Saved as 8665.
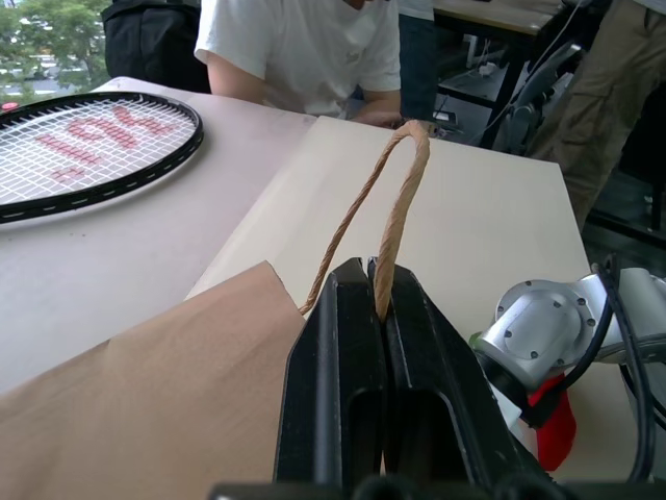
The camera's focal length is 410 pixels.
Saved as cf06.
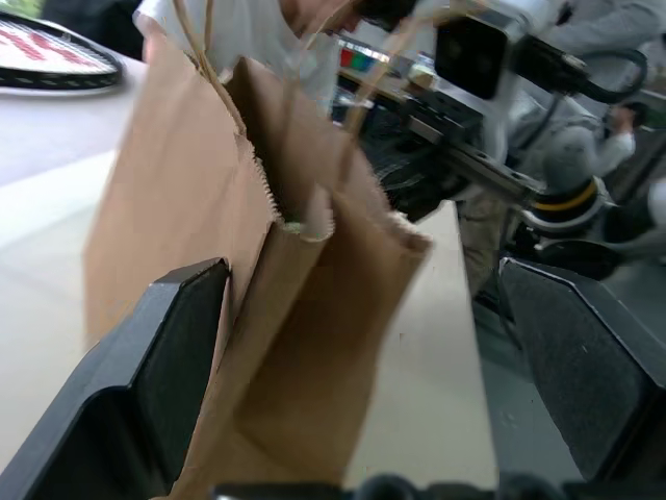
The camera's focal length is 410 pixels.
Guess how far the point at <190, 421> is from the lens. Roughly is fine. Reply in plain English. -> The range from the camera to the point at <190, 421> is 78 mm.
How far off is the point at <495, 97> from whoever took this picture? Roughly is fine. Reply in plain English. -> The point at <495, 97> lies at roughly 224 mm from the camera.
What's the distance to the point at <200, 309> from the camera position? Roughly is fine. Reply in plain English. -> Seen from the camera, the point at <200, 309> lies at a depth of 81 mm.
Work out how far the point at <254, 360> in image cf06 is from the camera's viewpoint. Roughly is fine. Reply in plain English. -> The scene depth at the point at <254, 360> in image cf06 is 101 mm.
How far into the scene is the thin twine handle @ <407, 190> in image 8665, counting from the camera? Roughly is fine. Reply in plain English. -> The thin twine handle @ <407, 190> in image 8665 is at a depth of 79 mm.
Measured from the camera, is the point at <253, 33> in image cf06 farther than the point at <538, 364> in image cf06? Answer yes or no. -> Yes
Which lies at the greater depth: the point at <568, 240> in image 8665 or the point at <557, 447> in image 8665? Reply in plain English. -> Of the pair the point at <568, 240> in image 8665 and the point at <557, 447> in image 8665, the one farther out is the point at <568, 240> in image 8665.
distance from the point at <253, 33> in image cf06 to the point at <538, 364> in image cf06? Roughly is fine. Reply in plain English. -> The vector from the point at <253, 33> in image cf06 to the point at <538, 364> in image cf06 has a length of 891 mm.
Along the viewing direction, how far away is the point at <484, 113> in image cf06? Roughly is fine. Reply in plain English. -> The distance between the lens and the point at <484, 113> in image cf06 is 238 mm.
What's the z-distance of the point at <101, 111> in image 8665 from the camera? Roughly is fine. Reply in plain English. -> The point at <101, 111> in image 8665 lies at roughly 578 mm from the camera.
